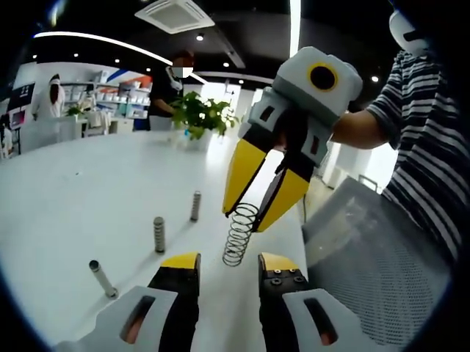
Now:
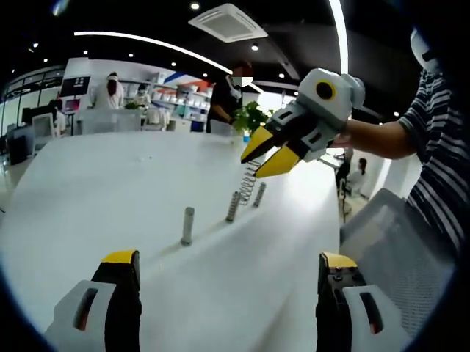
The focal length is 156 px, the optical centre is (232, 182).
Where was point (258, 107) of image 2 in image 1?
[197, 97]
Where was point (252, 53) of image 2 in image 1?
[196, 44]
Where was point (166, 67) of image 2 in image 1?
[109, 64]
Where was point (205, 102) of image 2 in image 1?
[147, 98]
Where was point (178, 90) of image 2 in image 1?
[120, 88]
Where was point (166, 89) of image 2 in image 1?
[108, 88]
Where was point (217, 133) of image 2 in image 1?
[156, 129]
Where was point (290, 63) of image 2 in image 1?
[236, 51]
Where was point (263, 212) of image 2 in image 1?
[204, 226]
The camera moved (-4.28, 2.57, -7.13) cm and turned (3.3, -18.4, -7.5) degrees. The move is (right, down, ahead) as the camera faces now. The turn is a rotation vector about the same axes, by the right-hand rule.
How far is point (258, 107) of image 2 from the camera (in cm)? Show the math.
Same point in image 1: (197, 97)
Lens distortion: too large to triangulate
Depth ~ 89.5 cm
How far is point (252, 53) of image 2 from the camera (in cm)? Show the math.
Same point in image 1: (196, 44)
Lens distortion: too large to triangulate
Depth ~ 303.2 cm
